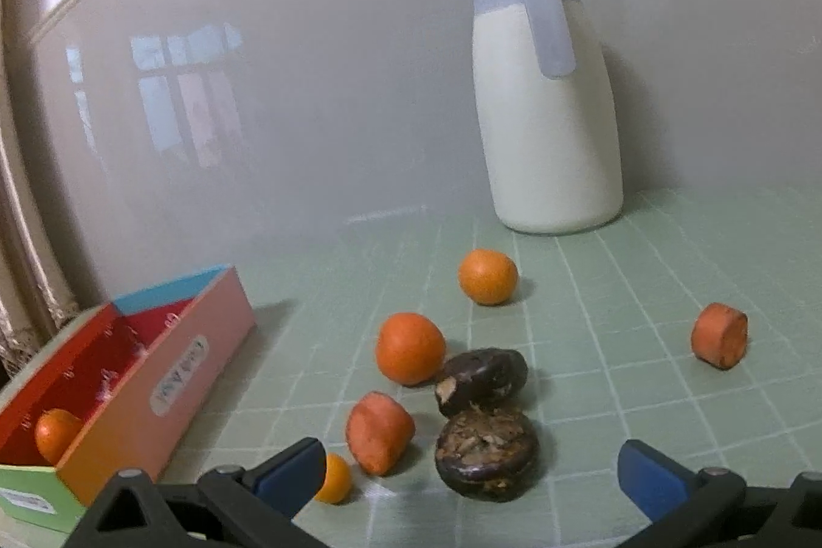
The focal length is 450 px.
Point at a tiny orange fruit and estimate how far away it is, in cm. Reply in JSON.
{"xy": [485, 275], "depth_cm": 28.6}
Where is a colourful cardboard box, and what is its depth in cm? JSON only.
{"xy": [137, 368], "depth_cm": 20.4}
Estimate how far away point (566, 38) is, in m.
0.26
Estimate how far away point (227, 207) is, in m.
0.52
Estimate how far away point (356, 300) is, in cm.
35.6
